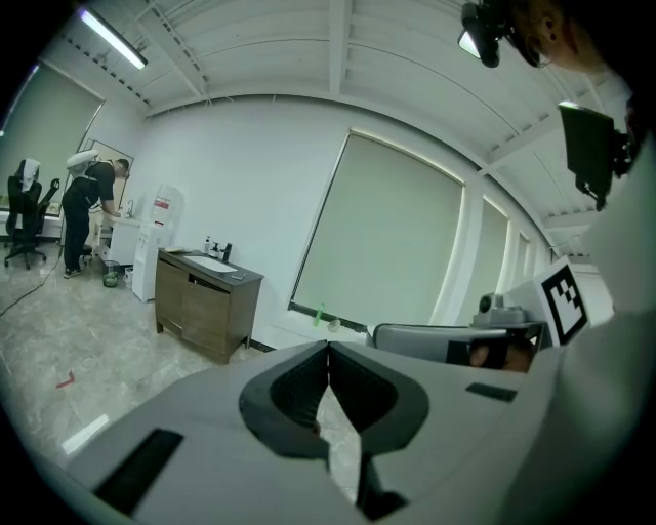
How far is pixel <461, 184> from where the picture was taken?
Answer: Approximately 144.6 centimeters.
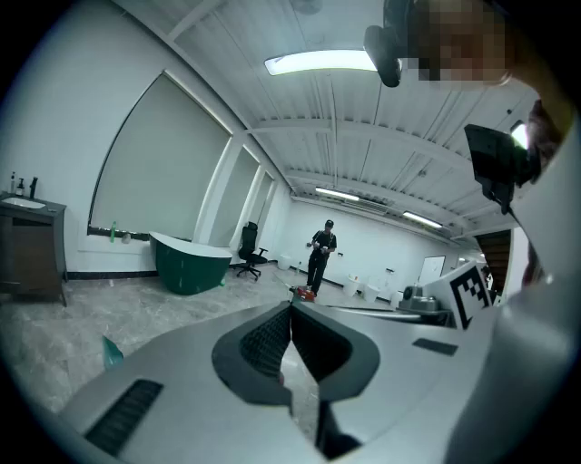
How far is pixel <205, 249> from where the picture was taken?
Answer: Approximately 203.7 centimeters.
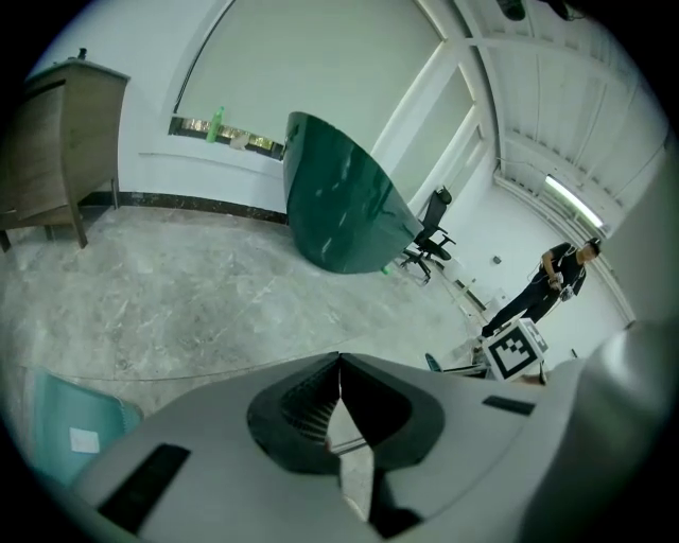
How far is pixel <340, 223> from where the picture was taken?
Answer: Approximately 74.2 centimeters.
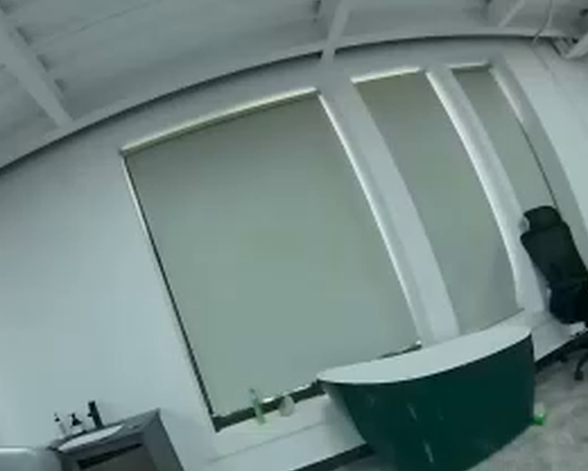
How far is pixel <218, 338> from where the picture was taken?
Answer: Approximately 216.6 centimeters.
